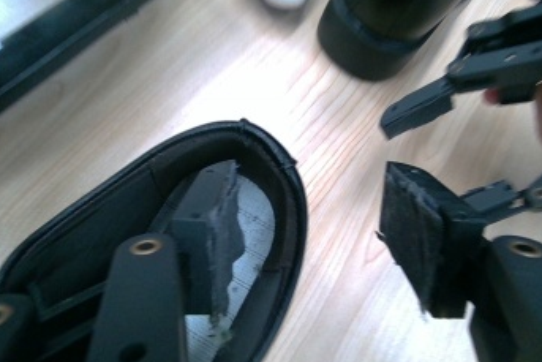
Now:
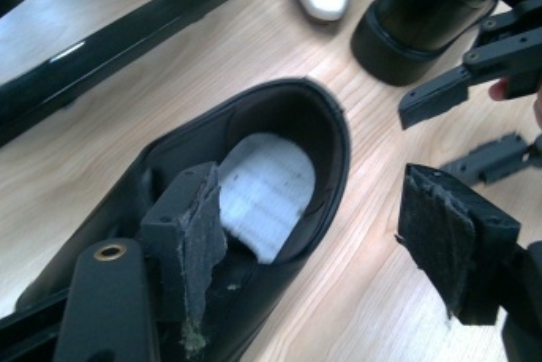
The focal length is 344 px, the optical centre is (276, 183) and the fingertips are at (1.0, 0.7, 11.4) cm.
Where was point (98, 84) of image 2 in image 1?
[2, 113]
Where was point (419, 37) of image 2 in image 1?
[397, 25]
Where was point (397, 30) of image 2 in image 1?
[371, 18]
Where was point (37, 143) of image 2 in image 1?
out of view
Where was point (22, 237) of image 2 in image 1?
out of view
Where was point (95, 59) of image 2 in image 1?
out of view
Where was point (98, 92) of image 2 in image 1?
[6, 121]
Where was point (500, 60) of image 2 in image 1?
[486, 74]
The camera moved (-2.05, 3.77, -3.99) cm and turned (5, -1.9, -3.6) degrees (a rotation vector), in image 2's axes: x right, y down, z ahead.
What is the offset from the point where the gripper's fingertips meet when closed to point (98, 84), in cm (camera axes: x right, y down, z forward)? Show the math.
Same point in image 1: (2, 113)
Lens distortion: small
Corrected for the turn = (2, 113) rotated by (-5, 1.9, 3.6) degrees = (28, 129)
Disparity in x = 28 - 98 = -70 px
Pixels from centre = 28 - 276 = -248 px
Depth = (focal length · move right - pixels from centre · move ahead) / disparity = (344 · (-2.05) - (-248) · (-3.99)) / (-70) = (-705.2 - 989.52) / (-70) = -1694.72 / (-70) = 24.2 cm
Right of the camera ≈ -12.6 cm
Down from the camera ≈ -7.1 cm
Offset = (right, down, depth) - fingertips = (-12.6, -7.1, 24.2) - (1.0, 0.7, 11.4) = (-13.6, -7.8, 12.8) cm
Is that point where the fingertips would close? no
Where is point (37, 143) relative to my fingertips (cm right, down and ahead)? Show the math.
Same point in image 1: out of view, so can't triangulate
Depth by eye ≈ 22.1 cm
Right of the camera ≈ -15.6 cm
Down from the camera ≈ -2.6 cm
Offset = (right, down, depth) - fingertips = (-15.6, -2.6, 22.1) - (1.0, 0.7, 11.4) = (-16.6, -3.3, 10.7) cm
Is that point where the fingertips would close? no
